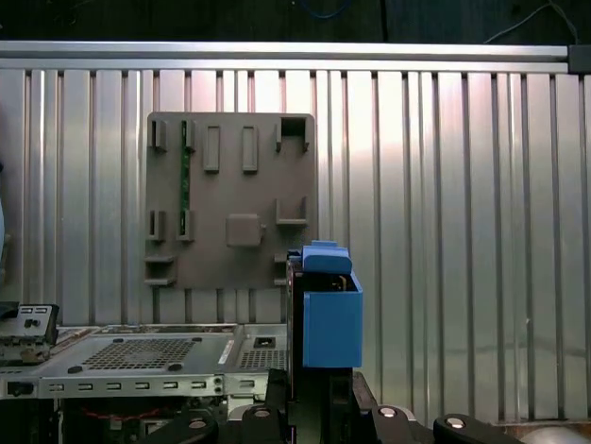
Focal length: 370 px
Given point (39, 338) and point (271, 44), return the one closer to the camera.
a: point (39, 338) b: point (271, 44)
a
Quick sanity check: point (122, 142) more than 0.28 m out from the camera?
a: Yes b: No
a
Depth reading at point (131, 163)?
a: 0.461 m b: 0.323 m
a
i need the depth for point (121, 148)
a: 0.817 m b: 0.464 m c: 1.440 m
b
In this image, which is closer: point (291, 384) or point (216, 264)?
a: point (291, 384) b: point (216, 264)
a
